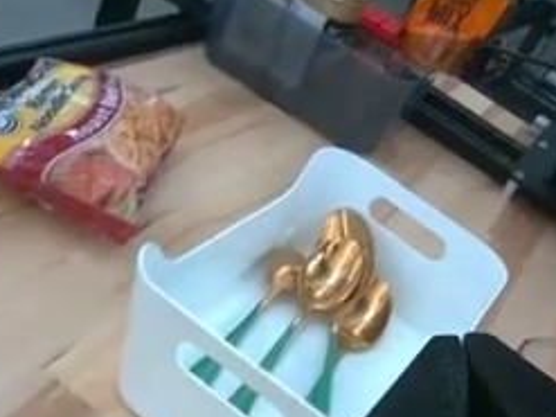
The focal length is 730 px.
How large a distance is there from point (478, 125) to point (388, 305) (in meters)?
0.370

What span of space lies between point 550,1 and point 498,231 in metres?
1.462

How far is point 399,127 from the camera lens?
0.722 meters

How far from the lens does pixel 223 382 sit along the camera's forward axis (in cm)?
30.8

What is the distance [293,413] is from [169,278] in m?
0.102

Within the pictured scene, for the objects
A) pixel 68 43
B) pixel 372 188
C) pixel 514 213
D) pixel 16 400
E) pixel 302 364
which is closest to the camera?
pixel 16 400

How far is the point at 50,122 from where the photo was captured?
1.483ft

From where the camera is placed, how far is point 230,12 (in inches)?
25.62

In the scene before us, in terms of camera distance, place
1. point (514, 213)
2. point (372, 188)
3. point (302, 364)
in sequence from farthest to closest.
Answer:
point (514, 213) > point (372, 188) > point (302, 364)

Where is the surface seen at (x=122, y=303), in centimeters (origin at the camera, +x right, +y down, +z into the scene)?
(-8.2, 5.2, 41.4)

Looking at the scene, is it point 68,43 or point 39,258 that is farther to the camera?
point 68,43

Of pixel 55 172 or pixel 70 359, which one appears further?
pixel 55 172

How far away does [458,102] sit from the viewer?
77.6 centimetres

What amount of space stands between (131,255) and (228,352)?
6.55 inches

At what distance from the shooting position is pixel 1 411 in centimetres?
34.0

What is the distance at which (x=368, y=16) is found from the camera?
25.81 inches

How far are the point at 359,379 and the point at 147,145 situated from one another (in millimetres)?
193

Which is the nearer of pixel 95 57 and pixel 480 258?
pixel 480 258

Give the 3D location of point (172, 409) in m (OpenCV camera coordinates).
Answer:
(-0.046, 0.091, 0.338)

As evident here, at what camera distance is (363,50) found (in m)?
0.629

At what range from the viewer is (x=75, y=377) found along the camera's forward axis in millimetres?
366

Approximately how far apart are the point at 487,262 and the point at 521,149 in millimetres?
359

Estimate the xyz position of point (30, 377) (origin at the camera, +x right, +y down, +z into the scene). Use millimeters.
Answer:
(-113, 79, 358)
